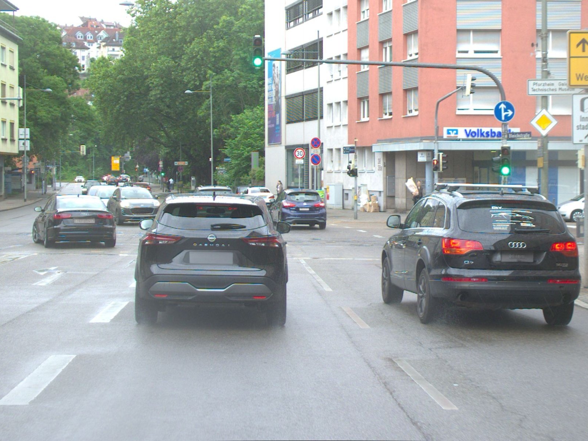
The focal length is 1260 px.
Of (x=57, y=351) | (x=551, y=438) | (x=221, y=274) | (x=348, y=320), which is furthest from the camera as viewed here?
(x=348, y=320)

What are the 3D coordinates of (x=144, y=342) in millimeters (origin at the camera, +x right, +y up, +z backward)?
(-1588, -1296, -13460)

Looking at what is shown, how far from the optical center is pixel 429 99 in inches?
2433

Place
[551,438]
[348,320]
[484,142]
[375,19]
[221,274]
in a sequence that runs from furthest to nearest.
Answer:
[375,19] > [484,142] > [348,320] > [221,274] > [551,438]

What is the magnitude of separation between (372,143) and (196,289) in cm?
5635

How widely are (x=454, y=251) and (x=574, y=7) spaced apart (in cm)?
4812

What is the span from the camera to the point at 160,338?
46.0ft

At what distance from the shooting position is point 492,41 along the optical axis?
2391 inches

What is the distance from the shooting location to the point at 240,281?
14172 mm

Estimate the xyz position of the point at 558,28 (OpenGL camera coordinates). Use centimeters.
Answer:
(1276, 921, -6063)

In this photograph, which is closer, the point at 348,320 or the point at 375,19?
the point at 348,320

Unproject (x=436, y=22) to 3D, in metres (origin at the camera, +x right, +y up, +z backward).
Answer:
(6.82, 9.44, -60.37)

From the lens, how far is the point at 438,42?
60.4 metres

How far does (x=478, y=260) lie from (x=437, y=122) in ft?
151

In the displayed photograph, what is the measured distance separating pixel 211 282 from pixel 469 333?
3.27 meters

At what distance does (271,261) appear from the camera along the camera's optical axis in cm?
1423

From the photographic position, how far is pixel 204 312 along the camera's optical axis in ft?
47.6

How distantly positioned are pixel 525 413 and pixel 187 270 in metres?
5.70

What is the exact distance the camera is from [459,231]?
15.5 meters

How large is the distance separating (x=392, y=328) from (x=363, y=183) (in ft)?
189

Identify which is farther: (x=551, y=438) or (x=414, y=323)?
(x=414, y=323)

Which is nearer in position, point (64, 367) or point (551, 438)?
point (551, 438)

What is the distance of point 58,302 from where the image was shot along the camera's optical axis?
18.3 meters
